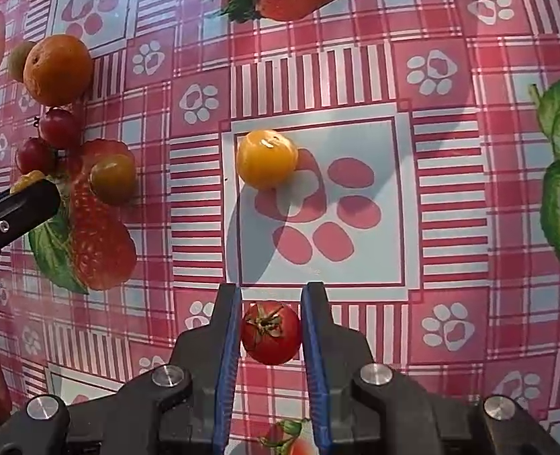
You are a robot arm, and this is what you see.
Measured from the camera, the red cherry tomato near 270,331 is 11.8 centimetres away.
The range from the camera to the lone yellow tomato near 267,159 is 14.5 centimetres.
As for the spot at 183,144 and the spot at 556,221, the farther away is the spot at 183,144.
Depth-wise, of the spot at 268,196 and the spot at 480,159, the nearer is the spot at 480,159.
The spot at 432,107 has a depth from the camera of 14.2 centimetres.
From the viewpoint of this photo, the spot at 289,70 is 16.0 centimetres away.
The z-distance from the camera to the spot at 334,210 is 15.5 centimetres.
